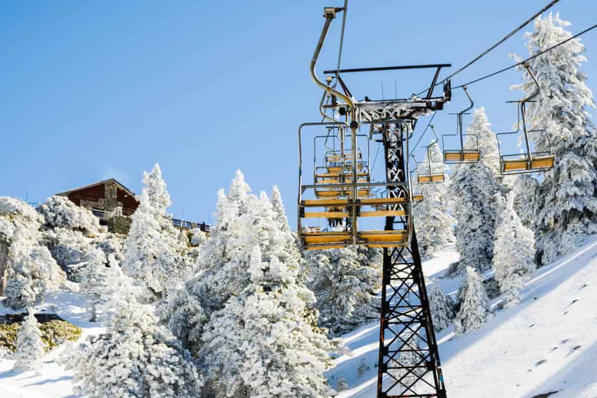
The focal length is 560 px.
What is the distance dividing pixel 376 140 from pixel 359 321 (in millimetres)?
22132

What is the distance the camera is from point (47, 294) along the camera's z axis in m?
39.3

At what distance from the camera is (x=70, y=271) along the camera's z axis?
44.2m

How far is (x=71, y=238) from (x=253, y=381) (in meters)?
33.5

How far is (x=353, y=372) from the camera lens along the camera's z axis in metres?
28.0

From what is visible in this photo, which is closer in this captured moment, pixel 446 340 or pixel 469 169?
pixel 446 340

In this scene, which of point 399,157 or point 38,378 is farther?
point 38,378

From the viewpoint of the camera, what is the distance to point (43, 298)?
37.6 meters

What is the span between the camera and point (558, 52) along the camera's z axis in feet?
105

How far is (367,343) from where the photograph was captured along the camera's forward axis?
3117 cm

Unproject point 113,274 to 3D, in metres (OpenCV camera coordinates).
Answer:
(-6.53, 2.67, 19.48)

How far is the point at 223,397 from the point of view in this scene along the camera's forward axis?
2022cm

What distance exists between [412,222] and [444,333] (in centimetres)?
2040

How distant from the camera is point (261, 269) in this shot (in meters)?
21.7

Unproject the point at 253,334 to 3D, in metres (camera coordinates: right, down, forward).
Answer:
(-1.63, 4.98, 20.26)

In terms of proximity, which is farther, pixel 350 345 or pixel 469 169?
pixel 469 169

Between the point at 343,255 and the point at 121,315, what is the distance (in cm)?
1791

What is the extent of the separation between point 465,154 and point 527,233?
1413 centimetres

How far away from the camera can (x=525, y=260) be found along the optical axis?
2634 cm

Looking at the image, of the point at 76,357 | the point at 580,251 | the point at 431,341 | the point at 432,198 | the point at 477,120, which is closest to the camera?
the point at 431,341

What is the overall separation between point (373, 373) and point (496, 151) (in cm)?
2210

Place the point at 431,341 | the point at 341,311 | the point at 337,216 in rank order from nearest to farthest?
the point at 337,216, the point at 431,341, the point at 341,311

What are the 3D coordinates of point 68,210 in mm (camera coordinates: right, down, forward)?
(-21348, 1104, 51471)
